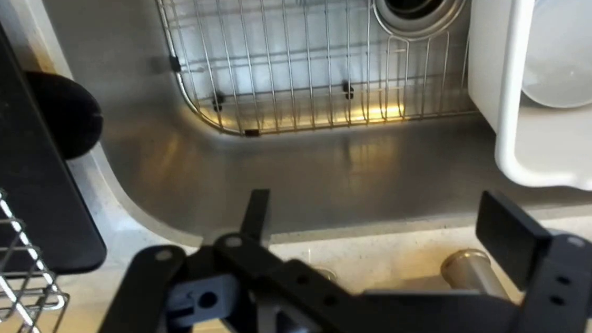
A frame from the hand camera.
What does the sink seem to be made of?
It seems to be made of stainless steel.
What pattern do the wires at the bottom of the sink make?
They make a row of thin parallel bars inside a frame with a rounded corner.
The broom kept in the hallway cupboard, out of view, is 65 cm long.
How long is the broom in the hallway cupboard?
The broom is 65 cm long.
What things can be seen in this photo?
There is a sink with a wire grid and a drain, a white tub with something round in it, a black board or tray, part of another wire rack, and a black gripper.
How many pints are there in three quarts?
There are six pints in three quarts.
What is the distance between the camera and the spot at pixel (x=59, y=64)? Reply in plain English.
Around 304 mm.
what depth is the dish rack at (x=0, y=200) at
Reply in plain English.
278 mm from the camera.
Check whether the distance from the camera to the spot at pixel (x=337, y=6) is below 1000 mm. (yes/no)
Yes.
